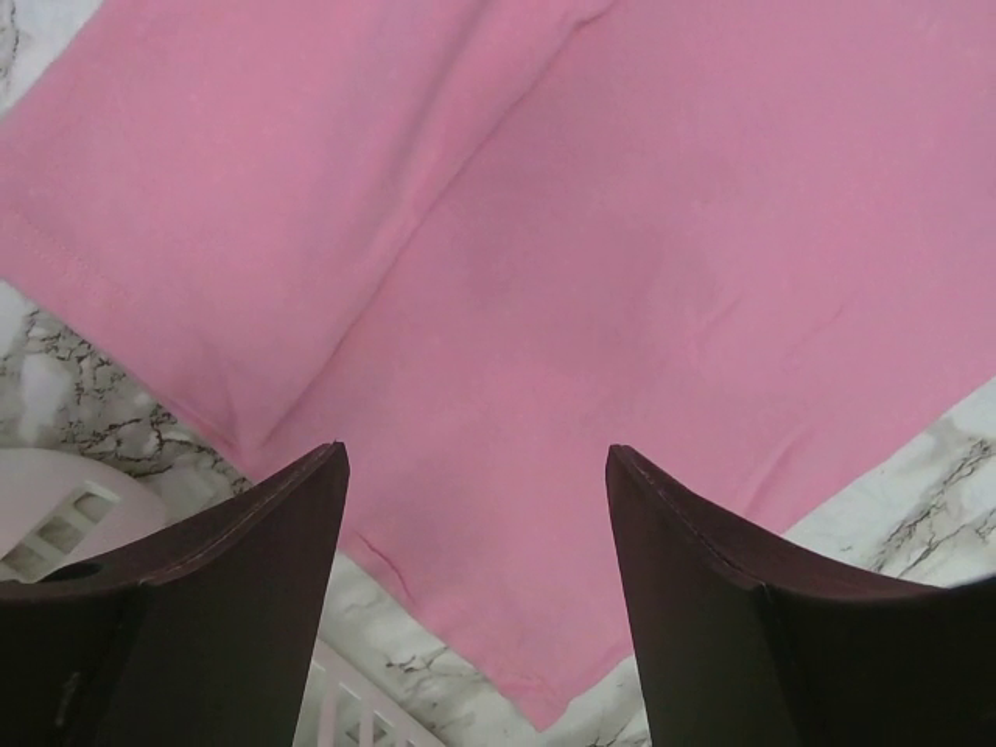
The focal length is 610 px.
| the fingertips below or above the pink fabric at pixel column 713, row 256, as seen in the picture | Below. |
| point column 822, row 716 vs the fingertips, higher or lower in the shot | Lower. |
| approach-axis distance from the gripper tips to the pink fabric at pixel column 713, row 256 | 11.3 centimeters. |
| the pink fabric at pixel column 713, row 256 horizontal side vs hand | Right. |
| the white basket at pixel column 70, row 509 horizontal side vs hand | Left. |
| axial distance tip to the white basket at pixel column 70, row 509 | 2.0 centimeters. |
